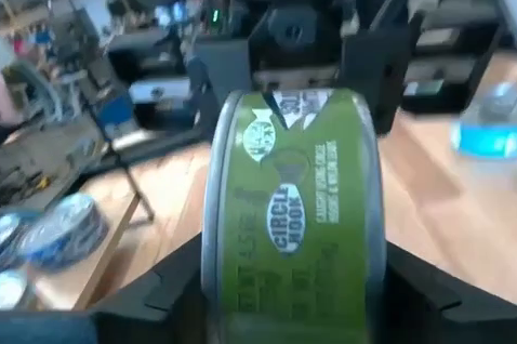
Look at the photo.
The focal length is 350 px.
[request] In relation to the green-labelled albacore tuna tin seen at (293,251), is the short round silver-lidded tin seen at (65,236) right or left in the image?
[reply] left
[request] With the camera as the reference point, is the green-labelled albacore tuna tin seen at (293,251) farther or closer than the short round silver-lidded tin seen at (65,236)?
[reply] closer
